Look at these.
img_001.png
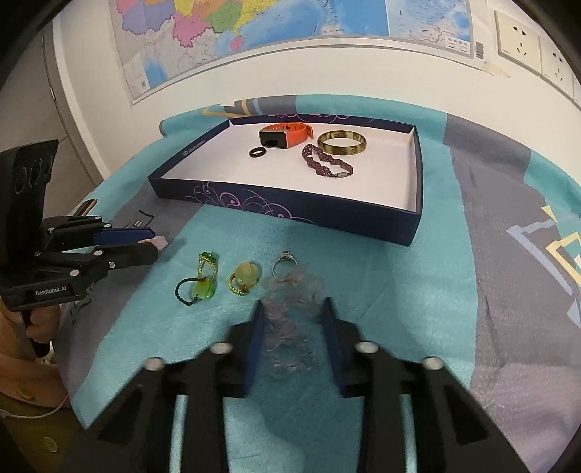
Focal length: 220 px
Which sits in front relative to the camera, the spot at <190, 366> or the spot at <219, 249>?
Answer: The spot at <190, 366>
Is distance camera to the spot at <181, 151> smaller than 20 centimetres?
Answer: No
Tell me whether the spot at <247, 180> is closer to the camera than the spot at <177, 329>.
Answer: No
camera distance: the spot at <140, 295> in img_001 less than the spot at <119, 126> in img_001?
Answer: Yes
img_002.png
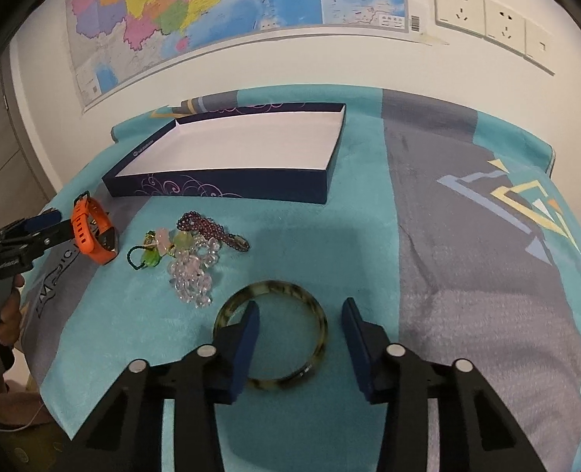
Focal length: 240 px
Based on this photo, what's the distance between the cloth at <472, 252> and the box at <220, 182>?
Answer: 21.1 centimetres
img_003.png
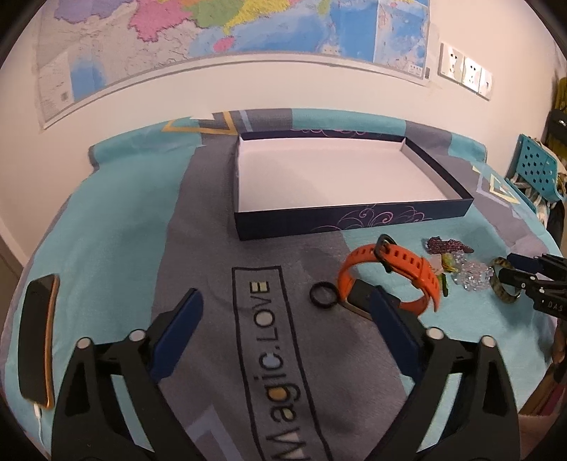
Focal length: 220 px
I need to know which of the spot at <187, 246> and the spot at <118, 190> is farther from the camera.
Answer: The spot at <118, 190>
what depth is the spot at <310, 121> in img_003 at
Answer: 36.5 centimetres
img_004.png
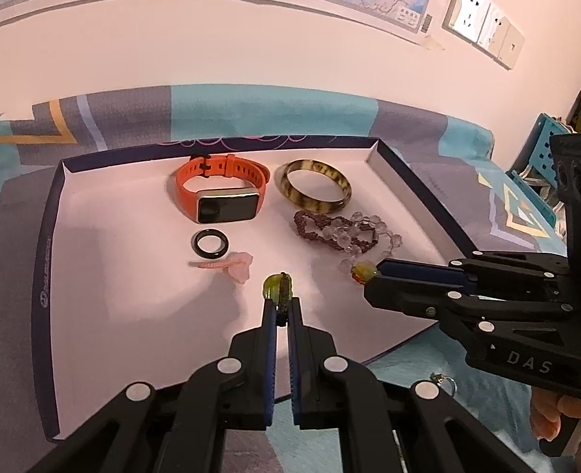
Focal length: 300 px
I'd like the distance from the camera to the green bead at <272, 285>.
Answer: 12.9 centimetres
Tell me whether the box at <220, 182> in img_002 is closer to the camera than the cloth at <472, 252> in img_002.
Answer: No
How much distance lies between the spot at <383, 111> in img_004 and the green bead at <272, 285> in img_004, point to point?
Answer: 32.1 centimetres
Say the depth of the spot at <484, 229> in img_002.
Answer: 14.8 centimetres
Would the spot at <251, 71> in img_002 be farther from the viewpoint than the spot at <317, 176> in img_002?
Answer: Yes
